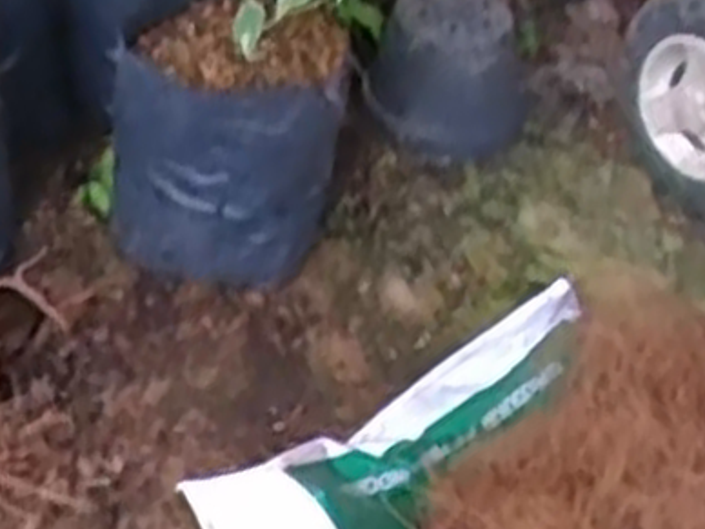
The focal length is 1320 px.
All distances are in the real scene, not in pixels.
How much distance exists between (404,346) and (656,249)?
22.3 centimetres

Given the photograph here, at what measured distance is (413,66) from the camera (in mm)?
1017

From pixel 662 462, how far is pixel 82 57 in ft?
1.717

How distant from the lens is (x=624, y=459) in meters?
0.688

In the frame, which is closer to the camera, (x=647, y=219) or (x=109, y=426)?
(x=109, y=426)

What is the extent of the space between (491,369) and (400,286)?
5.29 inches

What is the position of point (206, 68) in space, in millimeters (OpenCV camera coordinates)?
(-96, -129, 870)

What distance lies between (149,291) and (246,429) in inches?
5.26

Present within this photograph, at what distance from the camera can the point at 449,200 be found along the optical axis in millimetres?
1014

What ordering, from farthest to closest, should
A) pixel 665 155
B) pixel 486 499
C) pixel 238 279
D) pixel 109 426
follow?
pixel 665 155
pixel 238 279
pixel 109 426
pixel 486 499

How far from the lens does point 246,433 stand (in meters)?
0.824

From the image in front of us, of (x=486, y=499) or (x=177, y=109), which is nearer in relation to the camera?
(x=486, y=499)

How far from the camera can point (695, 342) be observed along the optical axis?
2.400 ft

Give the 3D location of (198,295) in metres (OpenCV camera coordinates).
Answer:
(-0.104, 0.021, 0.903)

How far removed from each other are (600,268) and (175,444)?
1.121ft

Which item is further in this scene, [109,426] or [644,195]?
[644,195]

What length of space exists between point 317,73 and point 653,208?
0.300m

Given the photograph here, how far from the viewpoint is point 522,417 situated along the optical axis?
30.25 inches

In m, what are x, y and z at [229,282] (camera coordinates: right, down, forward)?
(-0.083, 0.012, 0.904)

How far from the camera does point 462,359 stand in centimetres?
86.5

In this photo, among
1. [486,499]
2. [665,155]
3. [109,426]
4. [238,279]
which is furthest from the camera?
[665,155]

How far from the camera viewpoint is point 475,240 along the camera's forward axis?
3.217ft

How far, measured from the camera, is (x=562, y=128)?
3.624 feet
